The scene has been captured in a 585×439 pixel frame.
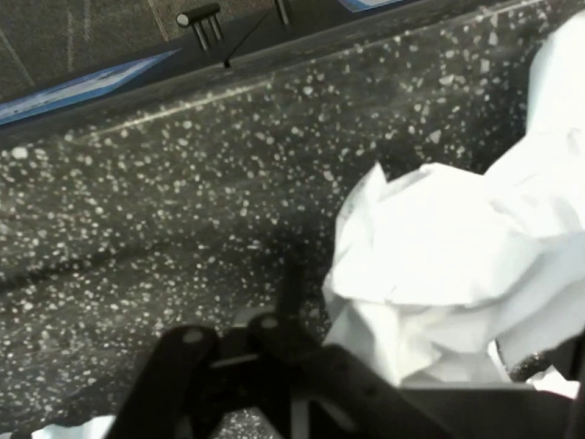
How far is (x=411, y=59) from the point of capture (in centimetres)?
12.9

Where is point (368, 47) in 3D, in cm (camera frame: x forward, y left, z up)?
(12.8, -2.2, 5.0)

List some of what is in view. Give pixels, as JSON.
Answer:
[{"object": "white crumpled paper", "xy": [437, 238]}]

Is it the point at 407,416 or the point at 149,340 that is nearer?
the point at 407,416

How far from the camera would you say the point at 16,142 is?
0.15 m

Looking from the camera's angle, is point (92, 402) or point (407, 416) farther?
point (92, 402)

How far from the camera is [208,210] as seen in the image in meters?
0.15

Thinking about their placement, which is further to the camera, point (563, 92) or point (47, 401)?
point (47, 401)

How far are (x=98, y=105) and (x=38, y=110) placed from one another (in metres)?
0.25

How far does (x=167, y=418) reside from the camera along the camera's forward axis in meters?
0.09

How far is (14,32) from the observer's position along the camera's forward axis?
931mm

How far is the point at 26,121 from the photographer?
1.101 ft

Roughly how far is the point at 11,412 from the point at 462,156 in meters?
0.21

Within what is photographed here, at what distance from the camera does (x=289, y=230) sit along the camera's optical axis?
15.8 cm

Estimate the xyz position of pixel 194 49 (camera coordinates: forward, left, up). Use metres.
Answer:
(0.436, 0.092, 0.162)

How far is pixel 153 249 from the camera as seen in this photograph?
0.16 meters

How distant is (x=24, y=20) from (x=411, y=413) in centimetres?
108.4
